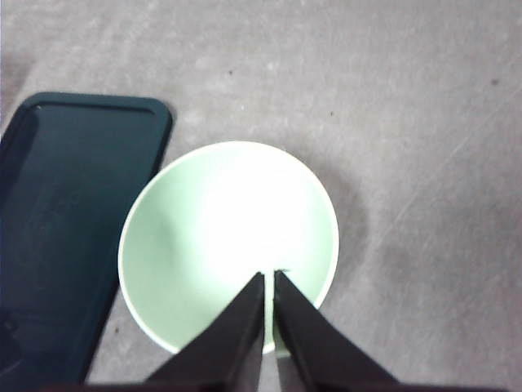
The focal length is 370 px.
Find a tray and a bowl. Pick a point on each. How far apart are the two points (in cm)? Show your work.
Tray: at (64, 221), depth ~ 30.6 cm
Bowl: at (219, 238), depth ~ 28.6 cm
Offset across the image ~ 13.1 cm
Depth offset = 30.6 - 28.6 = 2.0 cm
Total distance = sqrt(offset across the image**2 + depth offset**2) = sqrt(13.1**2 + 2.0**2) = 13.3 cm
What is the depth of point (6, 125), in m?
0.366
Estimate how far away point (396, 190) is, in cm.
27.8
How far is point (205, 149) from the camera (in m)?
0.256
